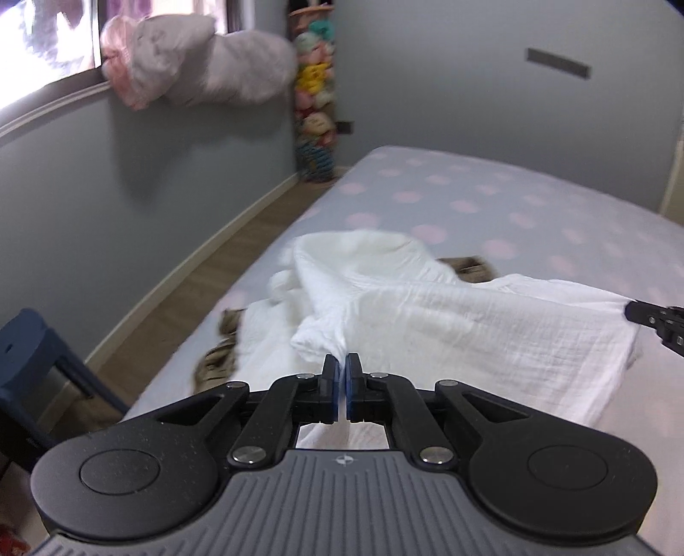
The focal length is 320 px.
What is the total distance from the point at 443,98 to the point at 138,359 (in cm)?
209.9

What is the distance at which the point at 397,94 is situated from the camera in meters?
1.750

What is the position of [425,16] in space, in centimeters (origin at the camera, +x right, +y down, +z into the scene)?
(48.3, -161.0, 136.7)

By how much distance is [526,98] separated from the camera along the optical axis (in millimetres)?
1457

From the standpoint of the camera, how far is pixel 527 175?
3.346 feet

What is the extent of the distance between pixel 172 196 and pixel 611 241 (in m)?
1.617

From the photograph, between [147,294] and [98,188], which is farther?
[147,294]

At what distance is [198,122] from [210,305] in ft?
2.694

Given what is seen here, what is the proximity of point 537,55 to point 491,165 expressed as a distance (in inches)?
43.13

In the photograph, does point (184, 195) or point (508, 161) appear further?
point (508, 161)

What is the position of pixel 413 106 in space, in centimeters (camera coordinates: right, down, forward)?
(43.0, -112.0, 176.7)

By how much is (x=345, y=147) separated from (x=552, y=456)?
2299mm

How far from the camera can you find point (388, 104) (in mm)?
1814

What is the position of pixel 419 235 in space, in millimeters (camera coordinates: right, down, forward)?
(159, -103, 668)

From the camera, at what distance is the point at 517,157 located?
5.502 feet

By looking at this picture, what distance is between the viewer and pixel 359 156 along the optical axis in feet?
6.962

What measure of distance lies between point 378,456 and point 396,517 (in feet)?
0.058

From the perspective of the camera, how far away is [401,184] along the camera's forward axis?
885 millimetres

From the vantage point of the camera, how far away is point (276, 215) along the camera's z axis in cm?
181.1

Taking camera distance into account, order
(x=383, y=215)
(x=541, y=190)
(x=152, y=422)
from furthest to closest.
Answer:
(x=541, y=190) > (x=383, y=215) > (x=152, y=422)

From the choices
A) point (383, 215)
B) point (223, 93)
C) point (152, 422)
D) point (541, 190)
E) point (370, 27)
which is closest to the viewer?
point (152, 422)

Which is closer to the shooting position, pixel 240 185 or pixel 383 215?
pixel 383 215

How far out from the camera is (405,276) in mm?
466
